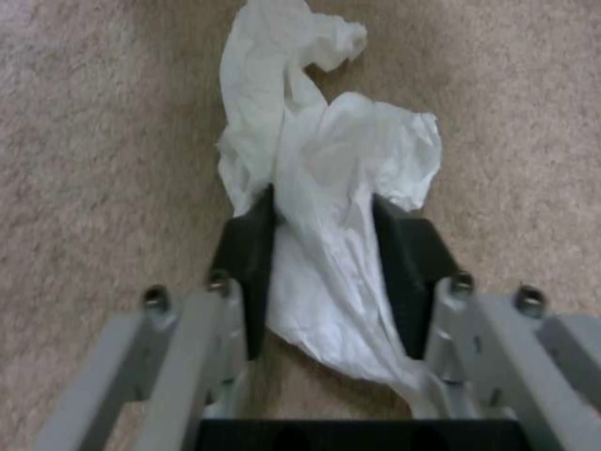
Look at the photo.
Input: Where in the image can you see the tissue?
Output: (338, 156)
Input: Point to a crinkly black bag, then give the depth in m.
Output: I don't see any crinkly black bag in this image.
Input: Tell me the distance between the surface at (248, 98) and the surface at (243, 284).
Output: 0.064 m
